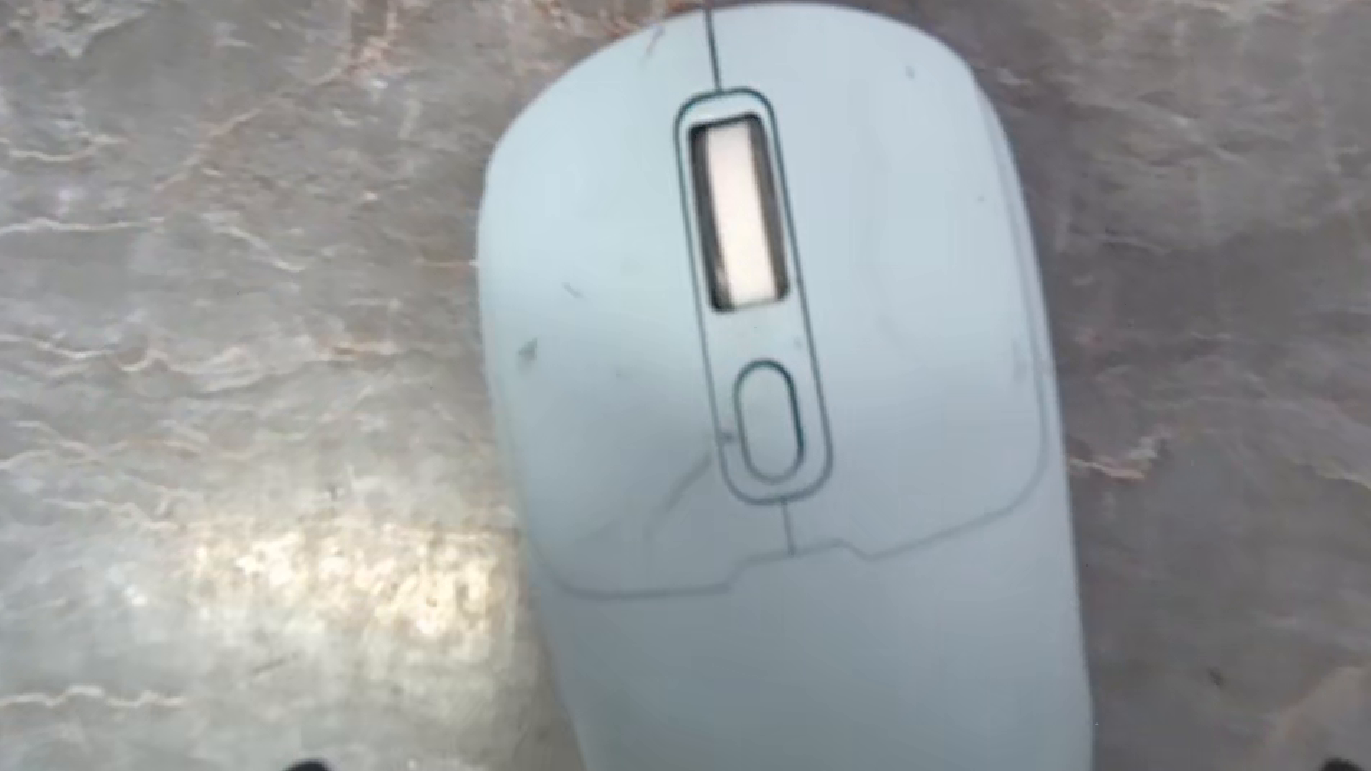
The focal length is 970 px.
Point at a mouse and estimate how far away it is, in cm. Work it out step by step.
Location: (763, 302)
Edge pixels: (521, 551), (1064, 458)
Size in the image = sqrt((1064 - 521)^2 + (551 - 458)^2) = 551 px
True size ≈ 5.5 cm
Depth = focal length * true size / size in the image = 970 * 5.5 / 551 = 9.7 cm
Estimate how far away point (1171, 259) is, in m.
0.123
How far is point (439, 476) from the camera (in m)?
0.124
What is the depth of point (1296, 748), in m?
0.128
